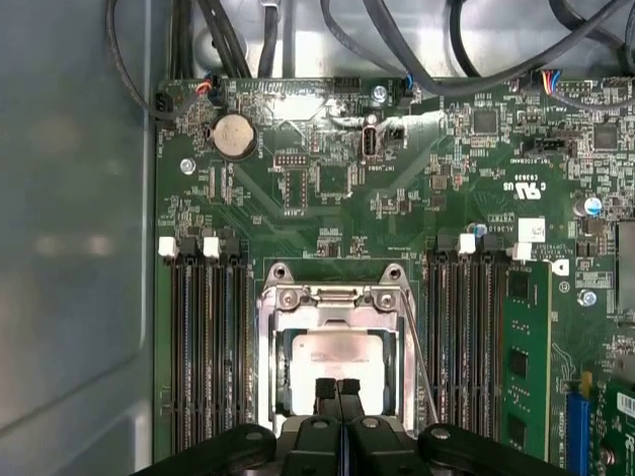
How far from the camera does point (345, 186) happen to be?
197 millimetres

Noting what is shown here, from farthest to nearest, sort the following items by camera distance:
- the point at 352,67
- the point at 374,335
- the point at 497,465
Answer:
the point at 352,67, the point at 374,335, the point at 497,465

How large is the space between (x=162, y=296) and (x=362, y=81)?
144 mm

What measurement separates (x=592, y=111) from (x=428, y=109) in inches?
3.13

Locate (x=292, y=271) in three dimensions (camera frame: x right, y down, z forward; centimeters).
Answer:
(-1.2, 1.7, 19.6)

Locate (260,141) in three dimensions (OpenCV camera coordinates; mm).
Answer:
(-28, -48, 198)

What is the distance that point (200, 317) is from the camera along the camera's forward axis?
19.5 centimetres

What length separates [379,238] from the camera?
19.6 centimetres

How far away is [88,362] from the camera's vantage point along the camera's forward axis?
148 mm

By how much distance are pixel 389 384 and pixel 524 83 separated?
0.160 m

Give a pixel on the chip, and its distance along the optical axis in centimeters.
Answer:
(332, 354), 18.7 centimeters

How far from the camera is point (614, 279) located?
19.3 centimetres

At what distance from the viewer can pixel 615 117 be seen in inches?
7.67

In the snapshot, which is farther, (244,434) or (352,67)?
(352,67)

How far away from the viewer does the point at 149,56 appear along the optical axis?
19.4cm

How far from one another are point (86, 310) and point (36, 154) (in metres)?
0.058

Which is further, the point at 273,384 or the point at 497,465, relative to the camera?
the point at 273,384

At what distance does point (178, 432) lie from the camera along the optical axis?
0.195 metres
